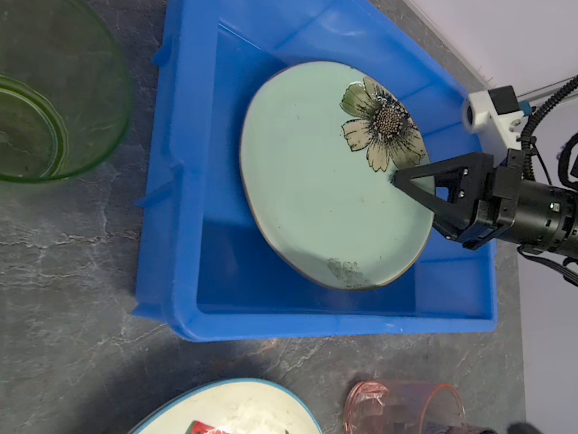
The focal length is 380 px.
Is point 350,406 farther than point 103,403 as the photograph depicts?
Yes

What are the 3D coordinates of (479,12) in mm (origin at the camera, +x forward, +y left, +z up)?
(599, -306, 303)

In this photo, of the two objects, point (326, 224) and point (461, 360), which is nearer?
point (326, 224)

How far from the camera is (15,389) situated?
0.21m

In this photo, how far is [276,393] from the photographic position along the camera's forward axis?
27.7 centimetres

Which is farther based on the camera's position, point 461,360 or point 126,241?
point 461,360

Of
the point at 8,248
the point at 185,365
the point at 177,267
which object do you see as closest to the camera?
the point at 177,267

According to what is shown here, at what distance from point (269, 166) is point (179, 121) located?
0.12 metres

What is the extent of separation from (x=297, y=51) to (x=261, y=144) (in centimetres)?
10.4

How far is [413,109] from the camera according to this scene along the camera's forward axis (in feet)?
1.45

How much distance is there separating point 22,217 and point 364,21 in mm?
284

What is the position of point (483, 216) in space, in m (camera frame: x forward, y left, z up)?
(0.314, -0.168, 0.000)

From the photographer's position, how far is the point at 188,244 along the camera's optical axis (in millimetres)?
182

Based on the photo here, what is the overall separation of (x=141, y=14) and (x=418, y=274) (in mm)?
381

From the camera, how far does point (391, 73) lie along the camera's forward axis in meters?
0.39

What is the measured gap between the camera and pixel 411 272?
462 mm

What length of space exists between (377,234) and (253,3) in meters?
0.21

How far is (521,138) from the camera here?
361 millimetres

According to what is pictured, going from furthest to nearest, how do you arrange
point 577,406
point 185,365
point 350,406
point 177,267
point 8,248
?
1. point 577,406
2. point 350,406
3. point 185,365
4. point 8,248
5. point 177,267

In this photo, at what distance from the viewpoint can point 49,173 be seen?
0.761ft

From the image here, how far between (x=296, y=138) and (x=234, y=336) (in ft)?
0.60

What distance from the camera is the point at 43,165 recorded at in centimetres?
23.2

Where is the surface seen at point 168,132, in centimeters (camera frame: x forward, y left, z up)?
(18.7, 5.6, 3.8)
